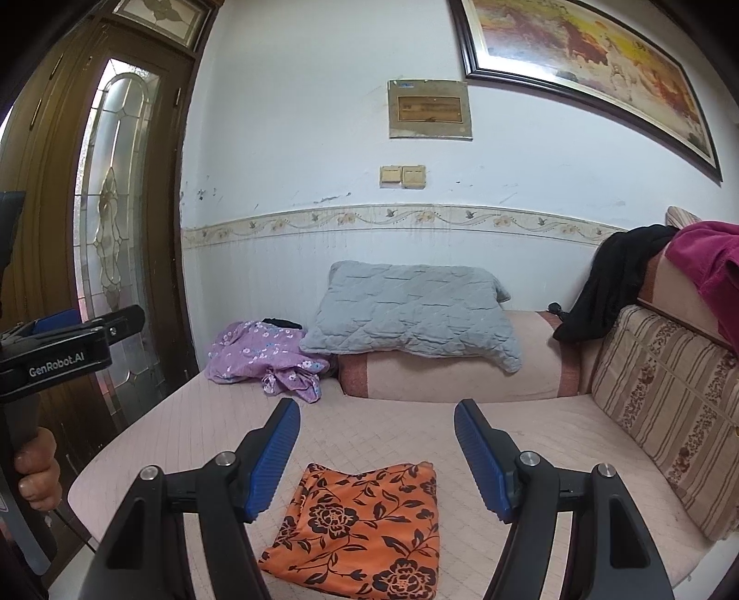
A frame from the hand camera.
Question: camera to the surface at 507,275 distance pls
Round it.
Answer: ~99 centimetres

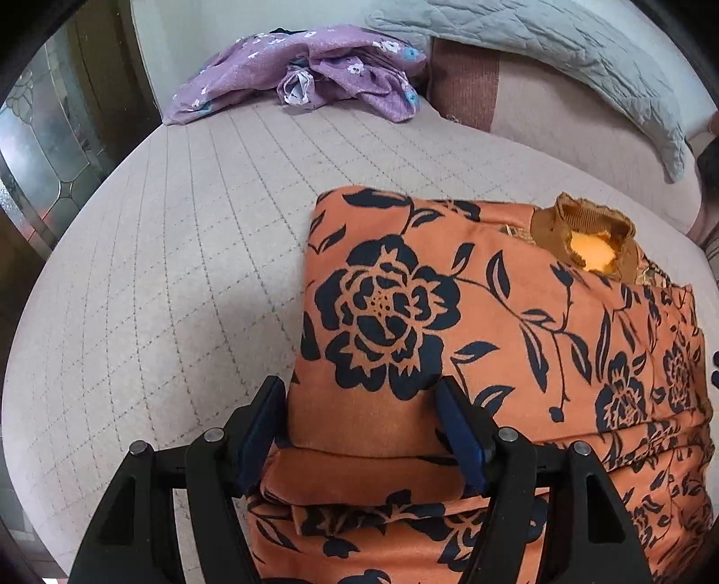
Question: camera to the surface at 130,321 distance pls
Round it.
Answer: ~15 centimetres

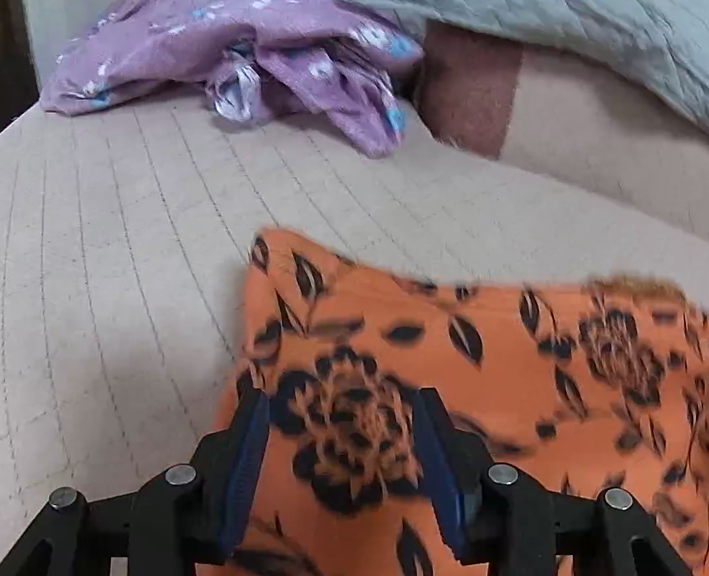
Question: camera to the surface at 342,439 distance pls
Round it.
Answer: ~17 centimetres

